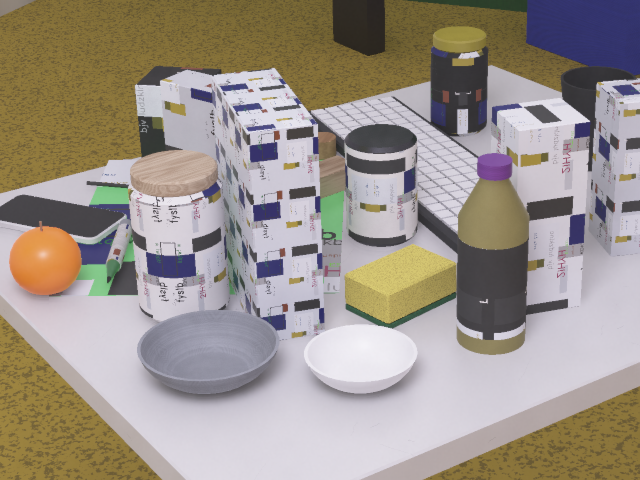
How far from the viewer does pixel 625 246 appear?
4.650ft

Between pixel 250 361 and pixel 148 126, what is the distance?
440 millimetres

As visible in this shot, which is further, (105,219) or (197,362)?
(105,219)

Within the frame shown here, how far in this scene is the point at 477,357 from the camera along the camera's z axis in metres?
1.250

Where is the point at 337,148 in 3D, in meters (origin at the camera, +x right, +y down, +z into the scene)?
(0.021, -0.109, 1.688)

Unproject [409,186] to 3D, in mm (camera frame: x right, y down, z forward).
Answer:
(91, -54, 1437)

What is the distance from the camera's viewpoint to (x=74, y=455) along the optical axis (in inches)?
97.89

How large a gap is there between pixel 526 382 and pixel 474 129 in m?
0.571

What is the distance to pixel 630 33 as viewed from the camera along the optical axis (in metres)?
4.107

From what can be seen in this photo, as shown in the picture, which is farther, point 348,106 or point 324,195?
point 348,106

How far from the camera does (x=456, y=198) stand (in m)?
1.521

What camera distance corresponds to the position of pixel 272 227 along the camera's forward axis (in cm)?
123.7

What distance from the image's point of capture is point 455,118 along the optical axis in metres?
1.711

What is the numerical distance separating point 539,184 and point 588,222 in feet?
0.824

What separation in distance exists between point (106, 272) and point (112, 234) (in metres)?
0.090

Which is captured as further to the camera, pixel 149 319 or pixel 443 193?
pixel 443 193

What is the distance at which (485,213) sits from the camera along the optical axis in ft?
3.948
